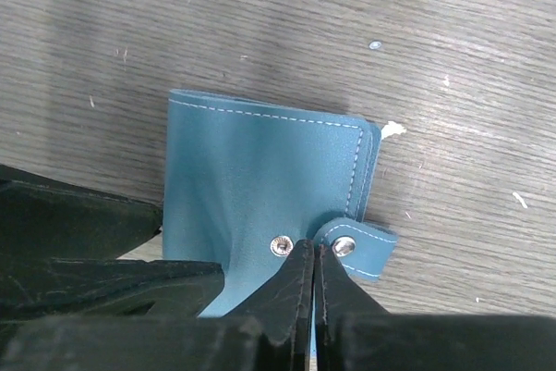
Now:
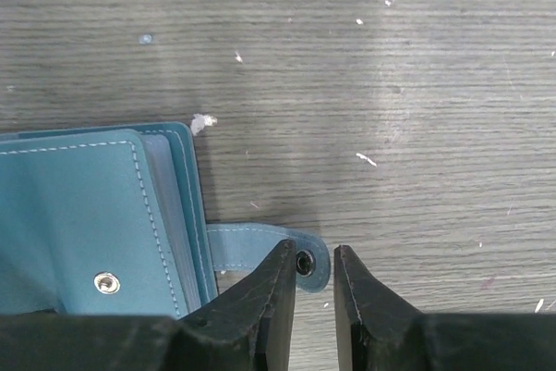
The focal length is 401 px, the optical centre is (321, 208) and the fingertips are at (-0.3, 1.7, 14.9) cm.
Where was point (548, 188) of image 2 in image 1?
out of view
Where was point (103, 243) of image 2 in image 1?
[294, 212]
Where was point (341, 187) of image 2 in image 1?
[488, 219]
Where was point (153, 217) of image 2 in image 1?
[350, 200]
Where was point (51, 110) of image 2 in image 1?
[268, 85]
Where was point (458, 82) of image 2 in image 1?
out of view
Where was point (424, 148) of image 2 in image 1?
out of view
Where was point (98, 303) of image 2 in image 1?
[266, 264]
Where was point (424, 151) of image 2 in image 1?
out of view
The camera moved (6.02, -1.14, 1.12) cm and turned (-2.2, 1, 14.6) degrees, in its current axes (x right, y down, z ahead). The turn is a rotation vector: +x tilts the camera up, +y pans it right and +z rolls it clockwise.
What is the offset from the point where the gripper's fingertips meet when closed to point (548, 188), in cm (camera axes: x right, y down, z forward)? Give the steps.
In image 1: out of view, so can't triangulate
Estimated depth ≈ 17.8 cm
Right of the camera = (x - centre x) · depth / focal length = (548 - 321) · 17.8 / 401 = 10.1 cm
Down from the camera = (y - centre y) · depth / focal length = (188 - 208) · 17.8 / 401 = -0.9 cm
Offset = (right, down, depth) - fingertips = (10.1, -0.9, 17.8) - (-0.3, 1.7, 14.9) = (10.4, -2.6, 2.9) cm
Would closing now pinch that exact spot? no
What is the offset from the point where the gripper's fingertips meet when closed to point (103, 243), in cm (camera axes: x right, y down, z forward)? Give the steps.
In image 1: (294, 212)
Lens distortion: small
With the camera's turn undone = (294, 212) rotated by (2.2, -1, -14.6) degrees = (287, 204)
Parallax in x = 287 - 103 = 184 px
Pixels from centre = 287 - 321 = -34 px
Depth = (focal length · move right - pixels from centre · move ahead) / parallax = (401 · 6.02 - (-34) · 1.12) / 184 = (2414.02 - (-38.08)) / 184 = 2452.1 / 184 = 13.3 cm
Right of the camera = (x - centre x) · depth / focal length = (103 - 321) · 13.3 / 401 = -7.2 cm
Down from the camera = (y - centre y) · depth / focal length = (243 - 208) · 13.3 / 401 = 1.2 cm
Offset = (right, down, depth) - fingertips = (-7.2, 1.2, 13.3) - (-0.3, 1.7, 14.9) = (-6.9, -0.5, -1.6) cm
Would closing now pinch that exact spot? no
